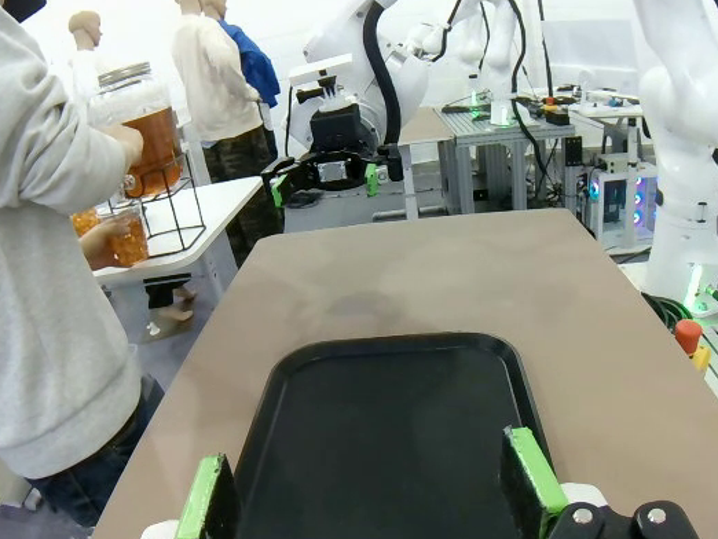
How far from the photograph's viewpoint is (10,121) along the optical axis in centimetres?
39.3

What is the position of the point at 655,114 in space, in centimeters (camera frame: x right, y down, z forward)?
(46.2, -24.7, 66.0)

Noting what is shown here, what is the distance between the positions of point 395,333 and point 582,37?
208.3 cm

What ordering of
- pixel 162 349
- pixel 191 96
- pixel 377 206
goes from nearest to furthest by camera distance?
pixel 191 96 → pixel 162 349 → pixel 377 206

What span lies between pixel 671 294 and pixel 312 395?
0.61 meters

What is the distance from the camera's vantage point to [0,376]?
18.22 inches

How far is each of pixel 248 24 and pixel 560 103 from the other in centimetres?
238.4

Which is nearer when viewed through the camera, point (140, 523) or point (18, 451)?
point (140, 523)

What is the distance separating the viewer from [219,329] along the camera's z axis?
661 millimetres

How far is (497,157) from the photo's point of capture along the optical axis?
2.74m

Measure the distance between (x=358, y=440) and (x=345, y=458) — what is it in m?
0.02

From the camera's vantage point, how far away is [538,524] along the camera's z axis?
9.8cm

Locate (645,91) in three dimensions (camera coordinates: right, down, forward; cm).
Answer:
(45.3, -28.8, 66.8)

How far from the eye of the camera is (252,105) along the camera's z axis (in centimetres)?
214.3

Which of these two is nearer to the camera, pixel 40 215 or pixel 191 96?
pixel 40 215

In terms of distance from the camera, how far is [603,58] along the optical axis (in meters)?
1.94

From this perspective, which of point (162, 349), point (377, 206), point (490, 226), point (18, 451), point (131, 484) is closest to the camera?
point (131, 484)

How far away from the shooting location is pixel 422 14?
10.982ft

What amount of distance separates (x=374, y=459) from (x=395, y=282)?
0.33 metres

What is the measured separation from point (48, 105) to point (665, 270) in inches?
35.19

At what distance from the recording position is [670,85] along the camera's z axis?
58.5 centimetres

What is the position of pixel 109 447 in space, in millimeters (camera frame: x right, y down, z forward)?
(-331, 232, 574)

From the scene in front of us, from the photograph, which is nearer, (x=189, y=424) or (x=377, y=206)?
(x=189, y=424)
